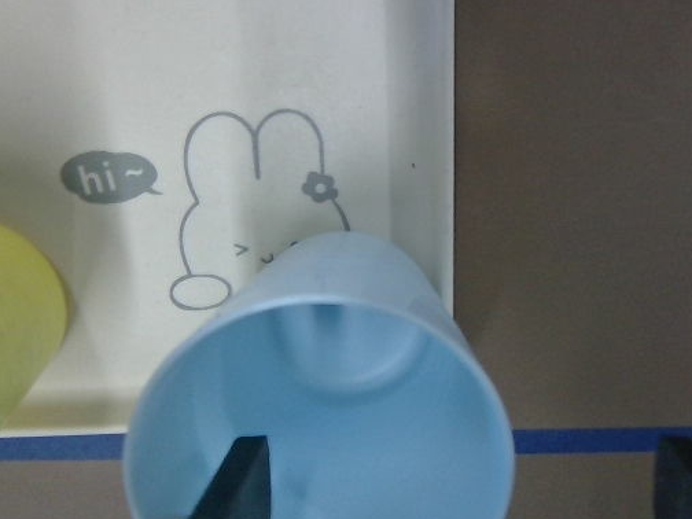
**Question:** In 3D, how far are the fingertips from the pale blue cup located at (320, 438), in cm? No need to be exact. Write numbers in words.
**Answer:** Five centimetres.

